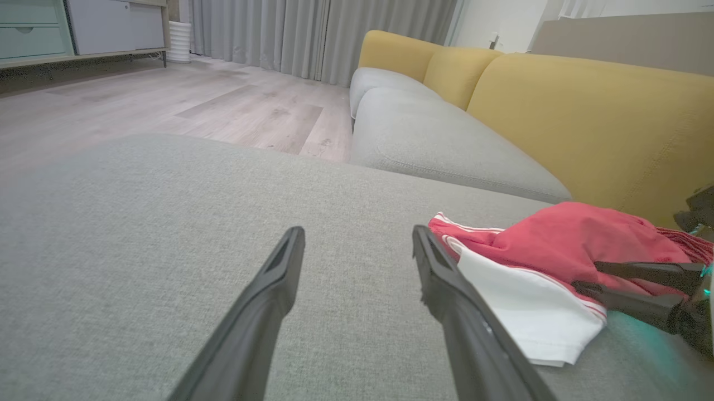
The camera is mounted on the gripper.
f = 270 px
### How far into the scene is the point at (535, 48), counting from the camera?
60.1 inches.

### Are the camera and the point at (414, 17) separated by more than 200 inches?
No.

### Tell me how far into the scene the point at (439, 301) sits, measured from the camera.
3.2 inches.

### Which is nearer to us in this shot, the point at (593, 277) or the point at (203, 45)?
The point at (593, 277).

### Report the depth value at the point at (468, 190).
17.6 inches.

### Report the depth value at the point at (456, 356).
2.8 inches.

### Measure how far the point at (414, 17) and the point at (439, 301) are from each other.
149.6 inches.

